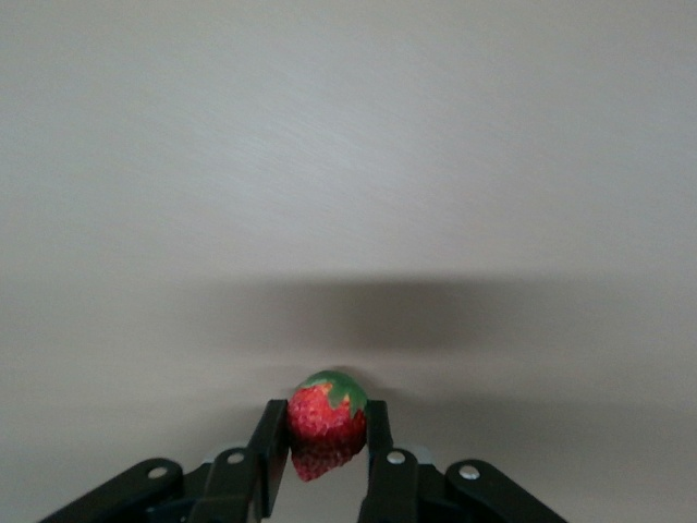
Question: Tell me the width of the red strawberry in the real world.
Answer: Around 3 cm.

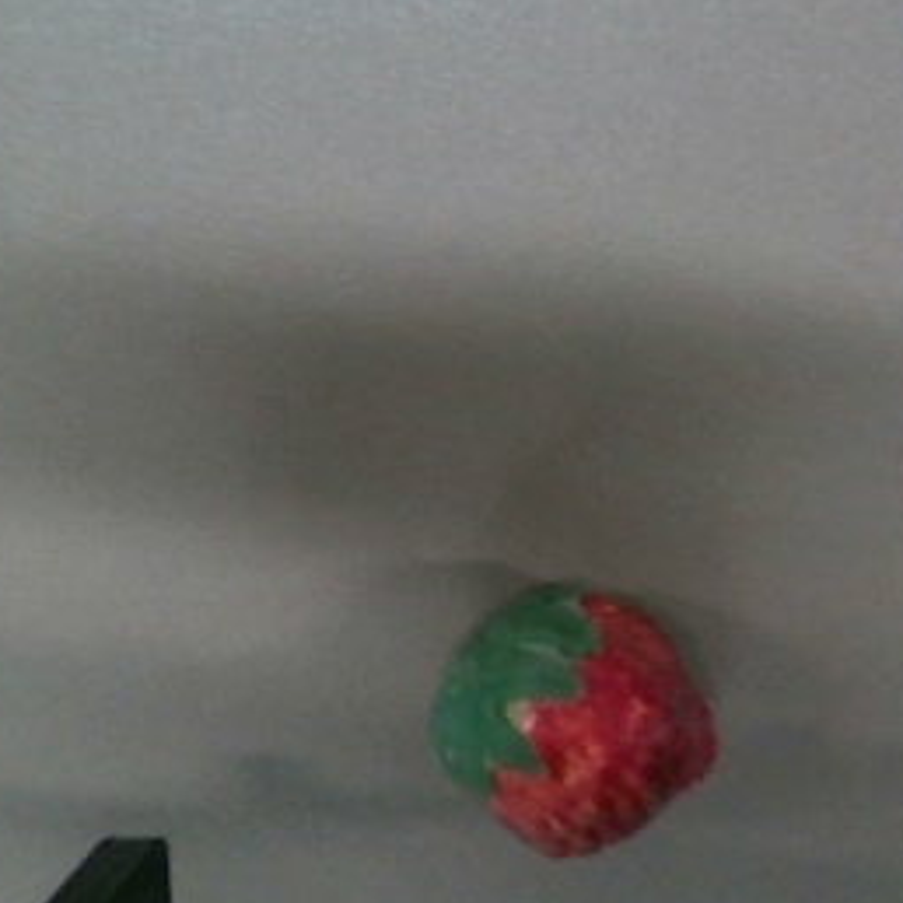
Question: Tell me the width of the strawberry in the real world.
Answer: Around 3 cm.

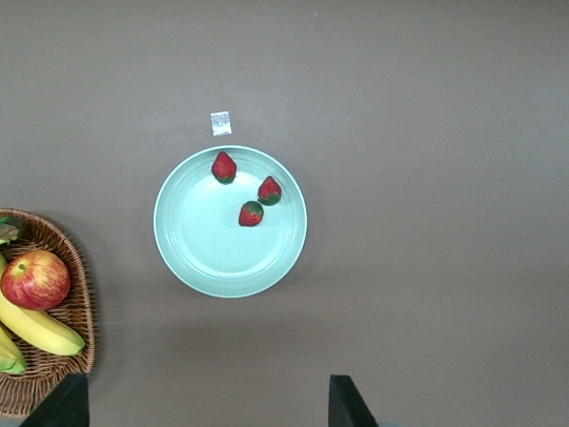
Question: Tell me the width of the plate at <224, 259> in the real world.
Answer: Around 20 cm.

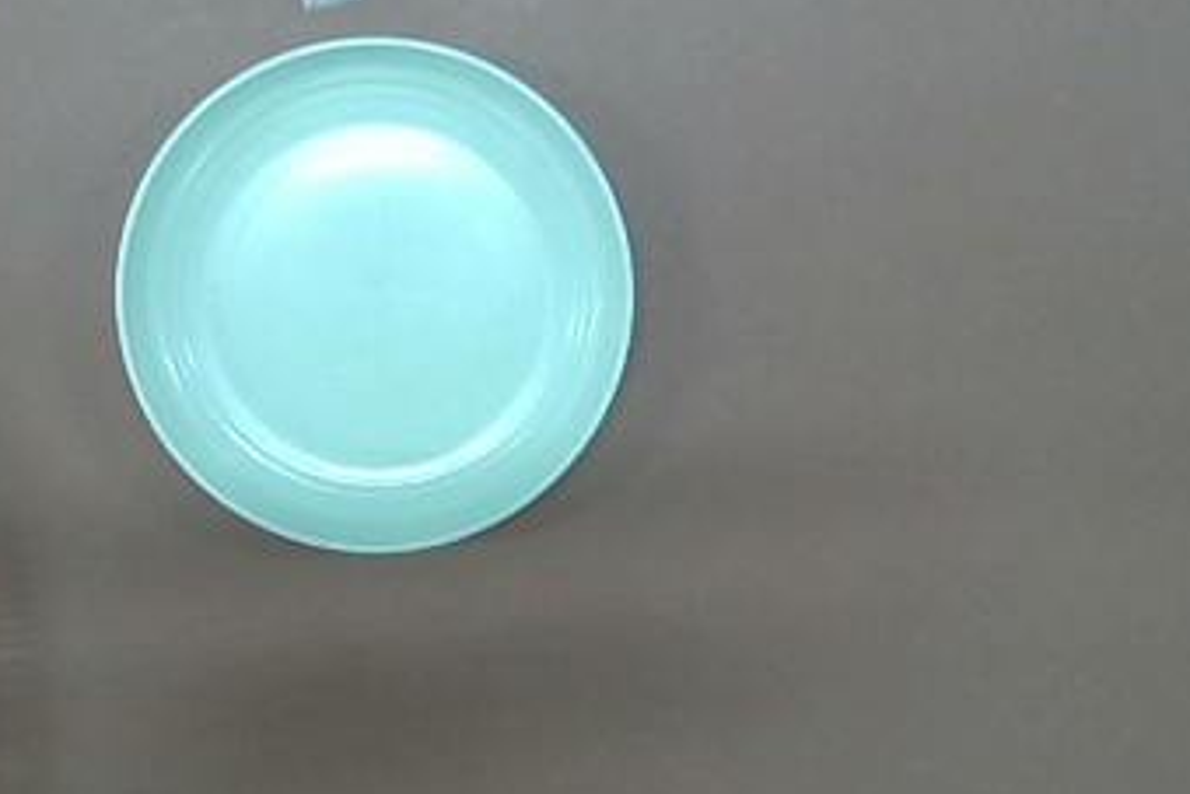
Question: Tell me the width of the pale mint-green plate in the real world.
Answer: Around 20 cm.

